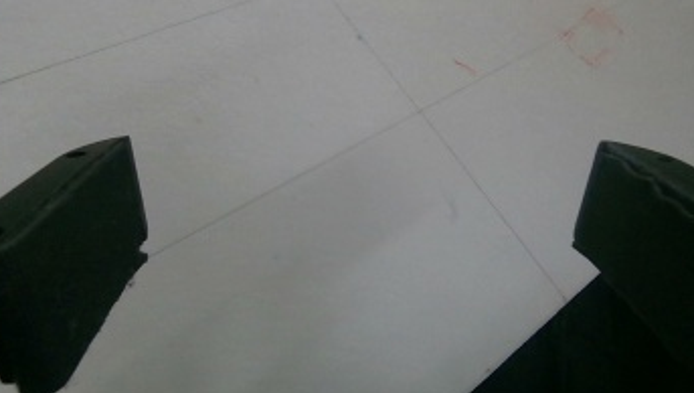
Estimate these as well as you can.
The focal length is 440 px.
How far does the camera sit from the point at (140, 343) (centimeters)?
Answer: 14.6 cm.
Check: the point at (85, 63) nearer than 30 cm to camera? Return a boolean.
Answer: True
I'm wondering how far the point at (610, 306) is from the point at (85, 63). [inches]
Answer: 9.8 in.
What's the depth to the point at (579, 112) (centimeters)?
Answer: 23.9 cm.
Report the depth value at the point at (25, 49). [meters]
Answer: 0.178 m.
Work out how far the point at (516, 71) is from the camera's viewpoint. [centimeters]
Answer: 24.0 cm.
